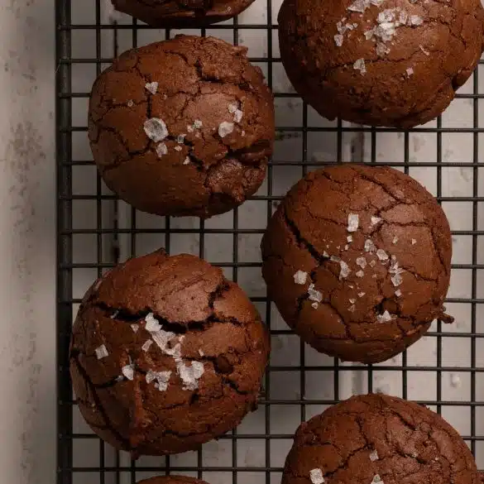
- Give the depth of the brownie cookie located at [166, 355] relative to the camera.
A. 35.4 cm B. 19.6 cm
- A. 35.4 cm
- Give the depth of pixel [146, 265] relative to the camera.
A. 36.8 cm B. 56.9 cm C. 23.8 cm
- A. 36.8 cm
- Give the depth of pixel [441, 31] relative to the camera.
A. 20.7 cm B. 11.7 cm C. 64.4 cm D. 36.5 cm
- D. 36.5 cm
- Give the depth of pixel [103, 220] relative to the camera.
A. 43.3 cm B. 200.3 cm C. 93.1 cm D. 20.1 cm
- A. 43.3 cm
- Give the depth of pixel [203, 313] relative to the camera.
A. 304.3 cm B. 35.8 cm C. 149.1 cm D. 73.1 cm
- B. 35.8 cm
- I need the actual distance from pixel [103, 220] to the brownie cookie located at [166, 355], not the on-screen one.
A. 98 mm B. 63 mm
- A. 98 mm
